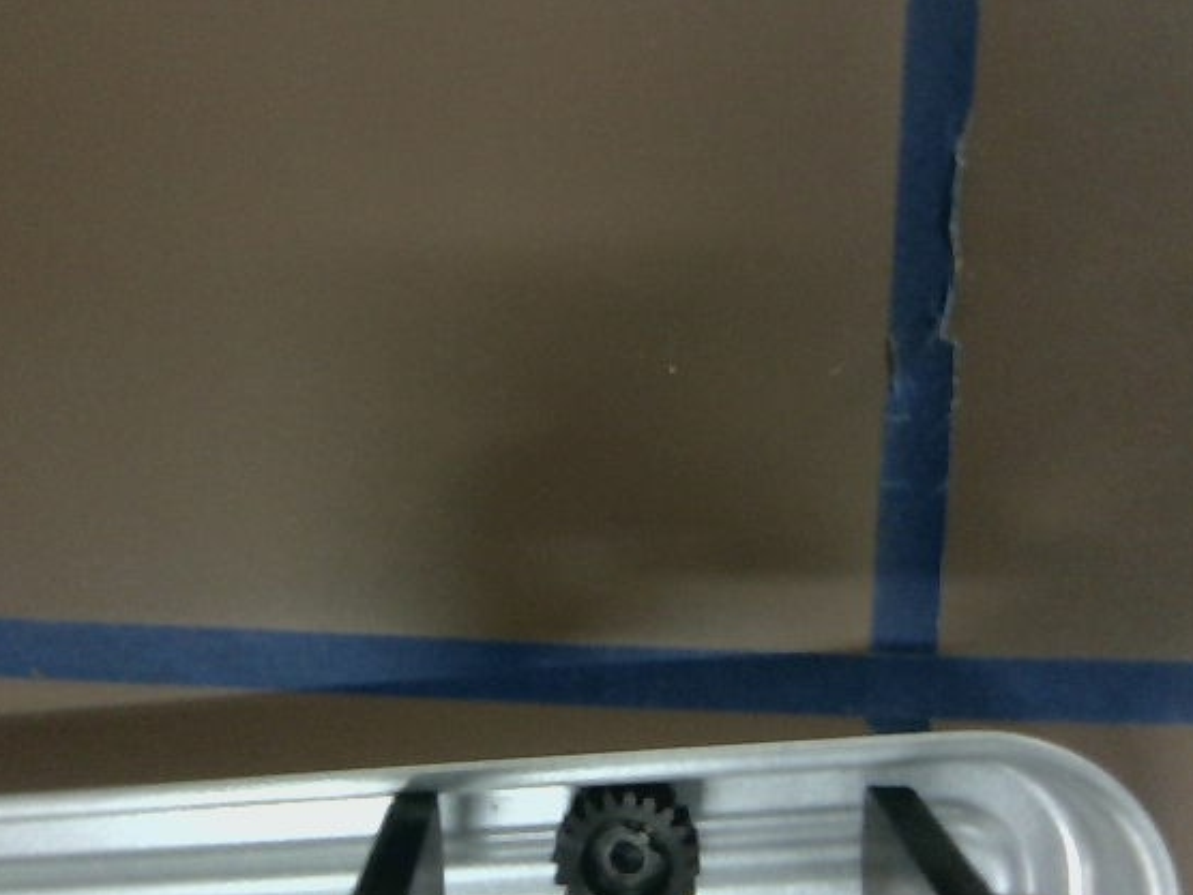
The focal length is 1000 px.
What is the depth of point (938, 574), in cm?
14.9
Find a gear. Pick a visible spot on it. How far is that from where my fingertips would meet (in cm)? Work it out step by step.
Where the fingertips would meet: at (648, 838), depth ≈ 16.0 cm
Gear: at (625, 855), depth ≈ 14.6 cm
Ahead = object depth - fingertip depth = 14.6 - 16.0 = -1.4 cm
Right of the fingertips ≈ -0.4 cm
Down from the fingertips ≈ -0.3 cm
Straight-line distance = √(ahead² + right² + down²) = √((-1.4)² + (-0.4)² + (-0.3)²) = 1.5 cm
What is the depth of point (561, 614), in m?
0.154
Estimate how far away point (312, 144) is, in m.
0.150
